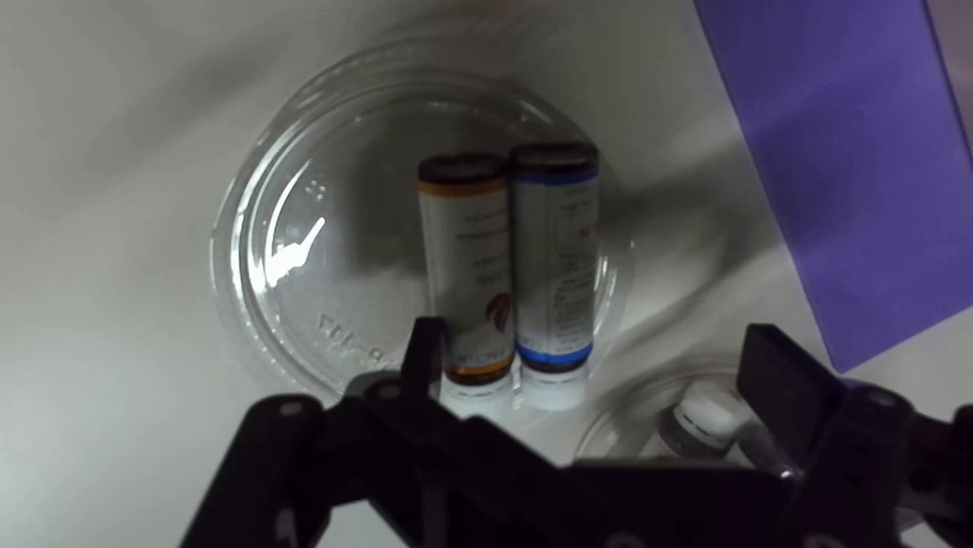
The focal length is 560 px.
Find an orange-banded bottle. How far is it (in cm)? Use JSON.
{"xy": [464, 187], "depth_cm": 13.7}
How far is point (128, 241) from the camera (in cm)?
16.0
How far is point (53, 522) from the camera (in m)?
0.195
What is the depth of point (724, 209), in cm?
17.9
